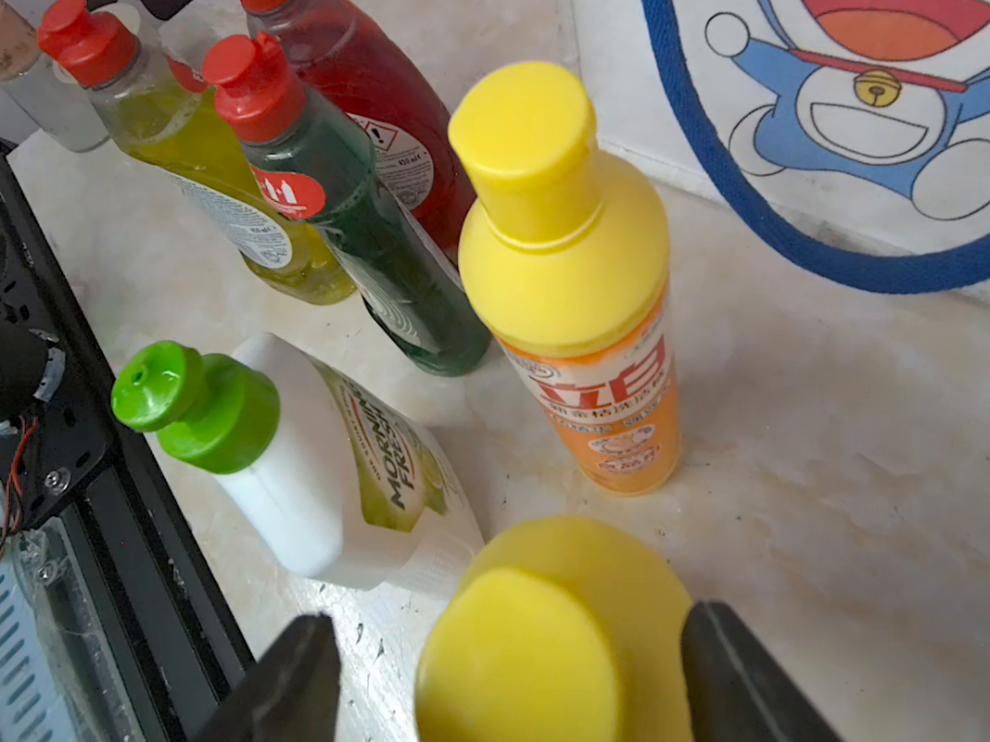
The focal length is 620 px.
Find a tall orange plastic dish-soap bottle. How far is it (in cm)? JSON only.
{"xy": [566, 226], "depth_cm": 13.2}
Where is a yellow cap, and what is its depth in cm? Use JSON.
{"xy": [524, 121], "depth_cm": 12.2}
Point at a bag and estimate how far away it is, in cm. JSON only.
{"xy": [913, 25], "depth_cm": 25.0}
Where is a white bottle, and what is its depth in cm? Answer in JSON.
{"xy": [332, 472], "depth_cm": 20.1}
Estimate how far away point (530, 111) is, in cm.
12.2
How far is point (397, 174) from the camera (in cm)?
34.8
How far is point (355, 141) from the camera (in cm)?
25.0
